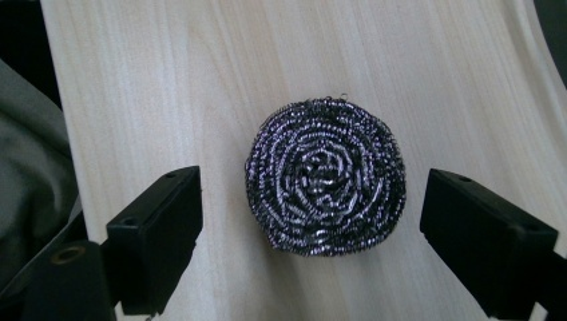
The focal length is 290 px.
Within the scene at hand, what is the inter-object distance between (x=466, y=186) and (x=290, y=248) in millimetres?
56

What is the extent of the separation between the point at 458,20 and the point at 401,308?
141 millimetres

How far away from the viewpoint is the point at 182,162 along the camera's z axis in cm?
13.7

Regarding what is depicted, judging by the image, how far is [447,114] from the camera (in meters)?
0.139

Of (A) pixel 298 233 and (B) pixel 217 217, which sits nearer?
(A) pixel 298 233

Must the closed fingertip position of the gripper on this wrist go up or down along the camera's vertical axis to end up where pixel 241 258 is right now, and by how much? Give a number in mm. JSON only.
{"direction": "down", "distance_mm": 39}

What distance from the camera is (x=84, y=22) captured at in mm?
143

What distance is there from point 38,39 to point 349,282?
0.267 m

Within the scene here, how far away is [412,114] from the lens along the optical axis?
5.47 inches

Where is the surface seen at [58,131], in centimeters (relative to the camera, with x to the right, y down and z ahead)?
(-18.0, -2.3, 23.1)

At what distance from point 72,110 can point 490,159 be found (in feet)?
0.659

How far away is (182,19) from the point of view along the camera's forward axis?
5.61 inches

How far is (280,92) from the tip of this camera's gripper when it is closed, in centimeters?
4.9

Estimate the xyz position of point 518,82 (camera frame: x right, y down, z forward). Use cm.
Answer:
(11.4, -3.8, 14.0)

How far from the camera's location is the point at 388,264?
13.3 centimetres

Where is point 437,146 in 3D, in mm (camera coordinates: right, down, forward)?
(74, -7, 137)

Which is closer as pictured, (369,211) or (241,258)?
(369,211)

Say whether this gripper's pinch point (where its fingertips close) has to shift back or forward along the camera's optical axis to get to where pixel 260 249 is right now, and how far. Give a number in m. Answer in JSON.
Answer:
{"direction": "forward", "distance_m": 0.021}

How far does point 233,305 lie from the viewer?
13.1 cm

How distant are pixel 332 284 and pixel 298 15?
0.129m

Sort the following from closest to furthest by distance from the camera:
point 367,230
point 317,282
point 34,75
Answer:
point 367,230
point 317,282
point 34,75

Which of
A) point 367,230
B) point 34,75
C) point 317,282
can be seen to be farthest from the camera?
point 34,75

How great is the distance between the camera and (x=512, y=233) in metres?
0.062

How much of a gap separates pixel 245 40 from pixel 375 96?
0.225 feet

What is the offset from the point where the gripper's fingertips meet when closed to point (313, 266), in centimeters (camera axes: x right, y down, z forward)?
(0.5, 4.2, 2.1)

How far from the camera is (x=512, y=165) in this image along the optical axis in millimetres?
137

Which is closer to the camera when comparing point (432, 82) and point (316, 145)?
point (316, 145)
